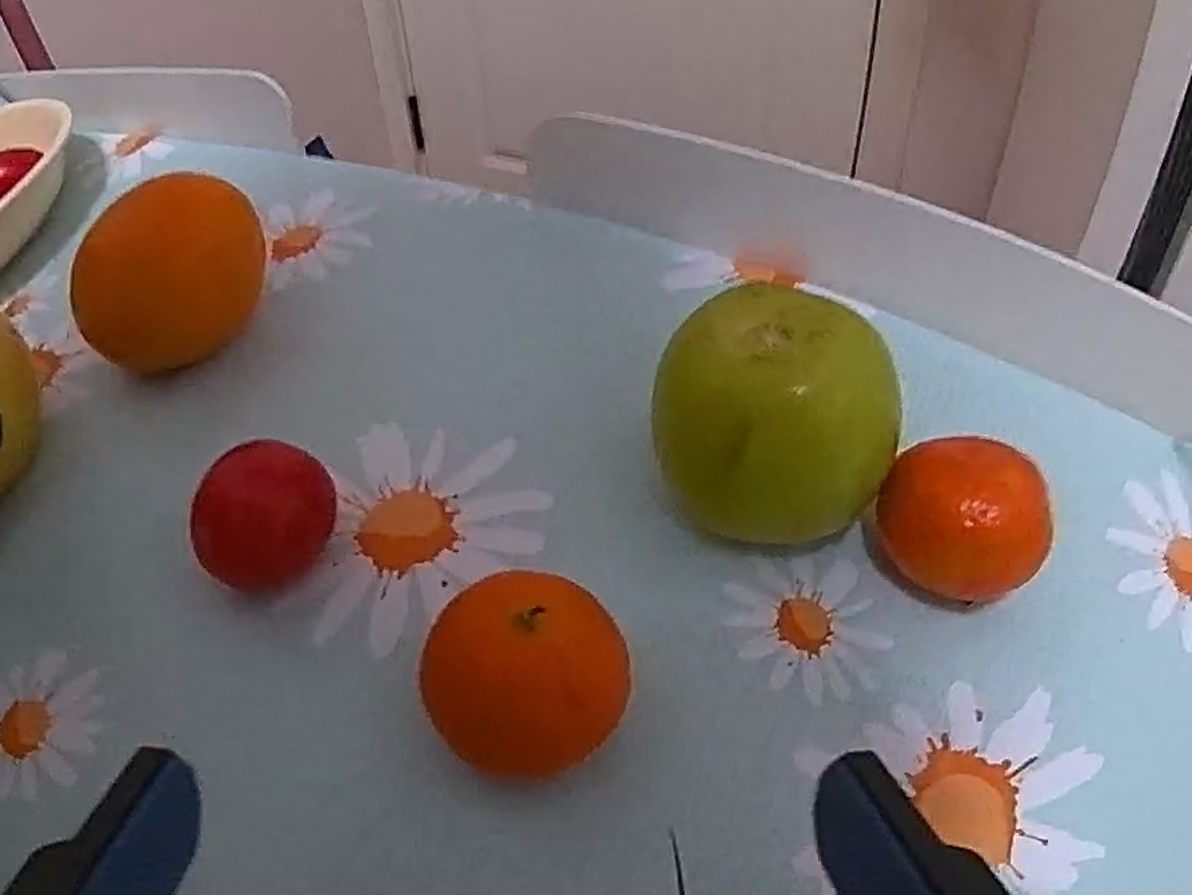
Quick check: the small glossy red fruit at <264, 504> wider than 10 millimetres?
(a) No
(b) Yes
(b) Yes

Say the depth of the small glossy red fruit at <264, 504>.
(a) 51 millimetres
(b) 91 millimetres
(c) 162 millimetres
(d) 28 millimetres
(c) 162 millimetres

